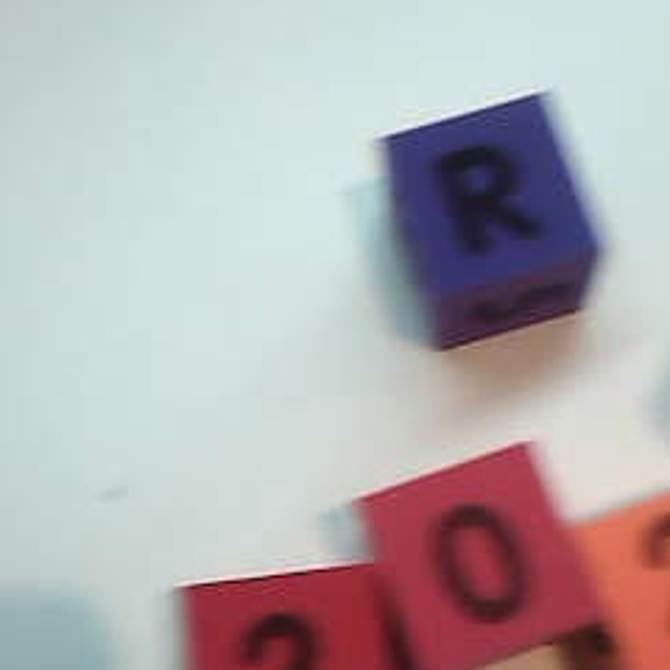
- grip width for the purple block at <492, 224>: 51 millimetres
- viewer distance to the purple block at <492, 224>: 350 millimetres
